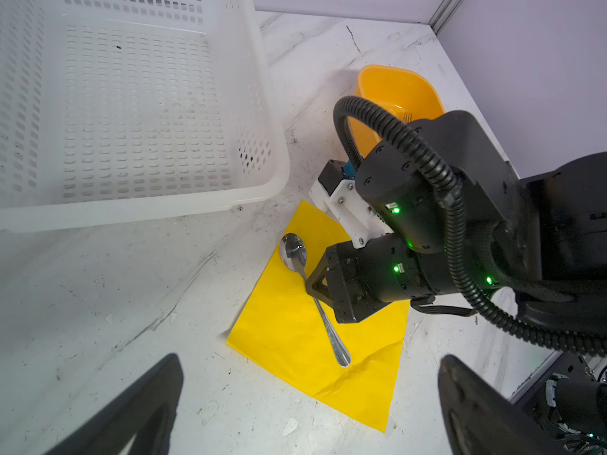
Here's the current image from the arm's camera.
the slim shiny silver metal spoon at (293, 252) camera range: 12.6 in
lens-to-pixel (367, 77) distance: 16.4 in
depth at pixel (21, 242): 10.2 in
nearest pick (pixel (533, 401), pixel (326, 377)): Pixel (326, 377)
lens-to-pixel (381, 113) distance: 4.7 in
